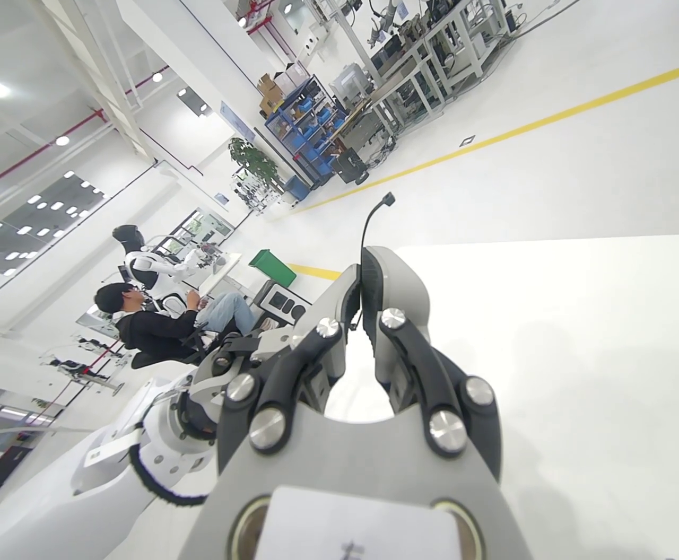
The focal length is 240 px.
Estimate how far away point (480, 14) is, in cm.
305.3
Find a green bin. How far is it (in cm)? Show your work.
Pixel: (265, 261)
Edges: (256, 255), (291, 282)
Apparent size = √((291 − 256)² + (282 − 255)²) = 44 px
Real size ≈ 47.6 cm
Depth = focal length × real size / apparent size = 240 × 47.6 / 44 = 259.6 cm
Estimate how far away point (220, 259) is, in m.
2.69
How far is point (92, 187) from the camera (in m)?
5.29
